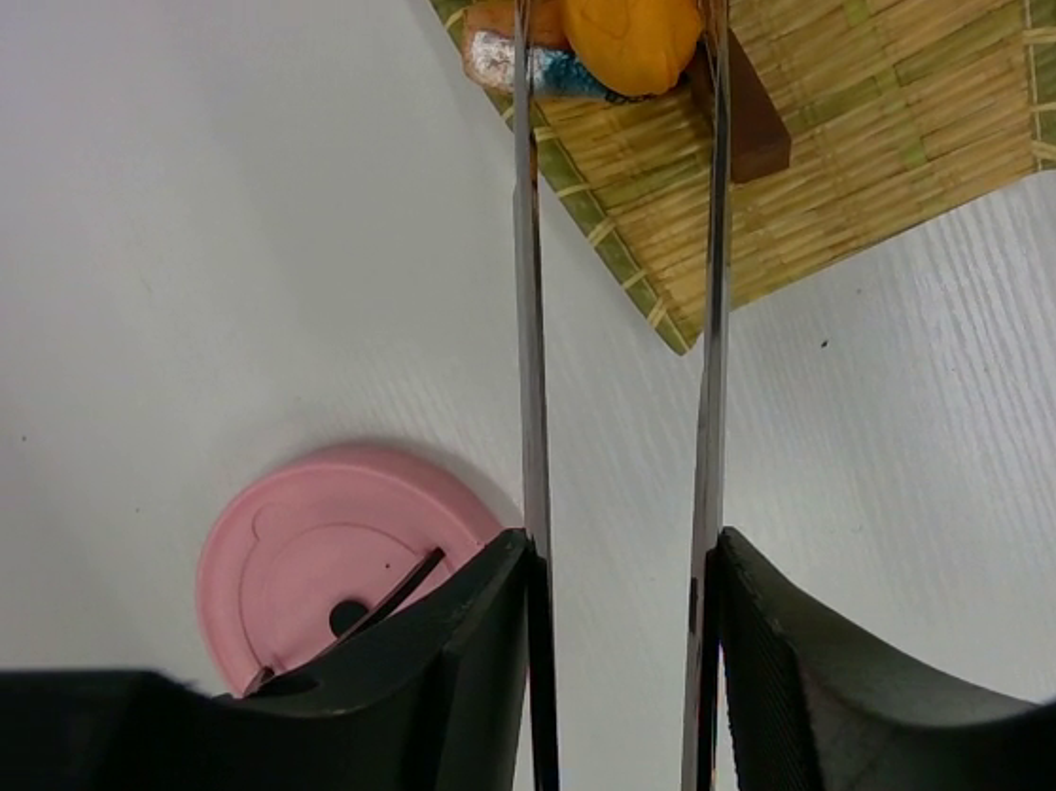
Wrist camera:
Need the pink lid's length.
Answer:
110 millimeters.
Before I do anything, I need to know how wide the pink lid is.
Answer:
56 millimeters.
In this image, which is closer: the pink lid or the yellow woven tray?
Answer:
The yellow woven tray.
